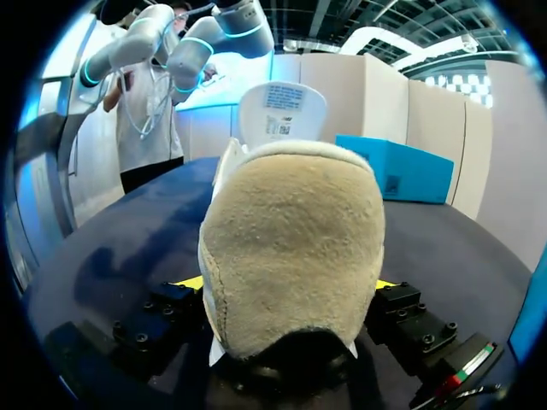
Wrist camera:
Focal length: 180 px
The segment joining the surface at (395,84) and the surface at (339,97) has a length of 2.5 feet.
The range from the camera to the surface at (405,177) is 1.2 feet.
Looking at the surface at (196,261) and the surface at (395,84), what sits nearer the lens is the surface at (196,261).
